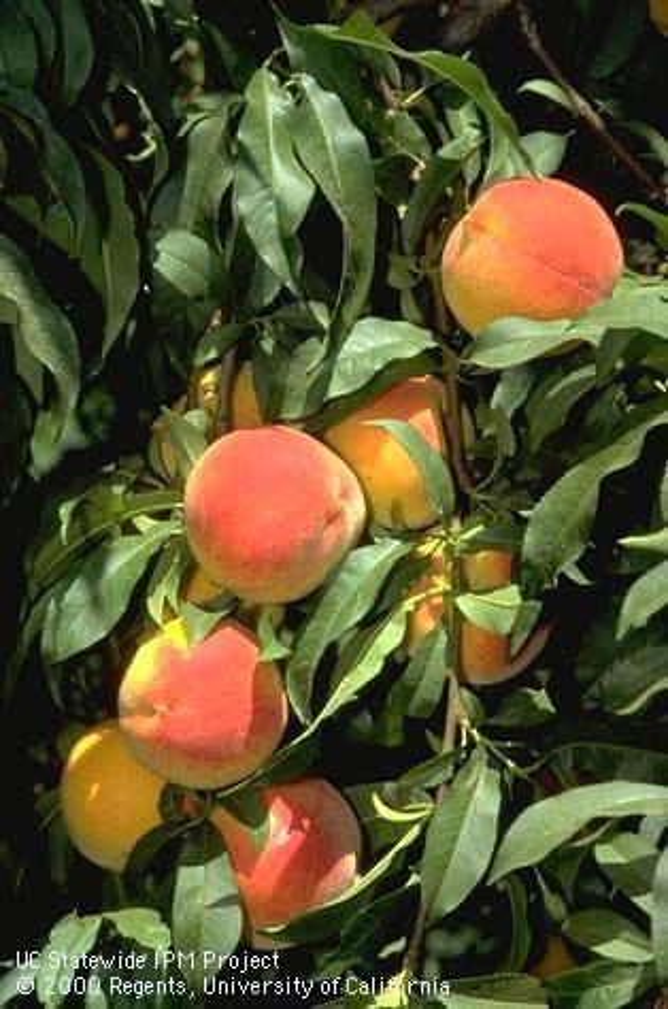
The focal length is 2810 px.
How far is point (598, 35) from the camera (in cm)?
136.7
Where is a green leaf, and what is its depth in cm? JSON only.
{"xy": [341, 190], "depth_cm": 111.4}
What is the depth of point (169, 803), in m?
1.207
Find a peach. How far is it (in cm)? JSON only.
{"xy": [530, 254], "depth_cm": 116.0}
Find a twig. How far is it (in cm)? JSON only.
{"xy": [449, 379], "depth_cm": 118.6}
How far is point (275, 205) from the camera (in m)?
1.117
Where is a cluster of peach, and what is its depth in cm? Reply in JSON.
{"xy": [292, 550], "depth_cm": 114.7}
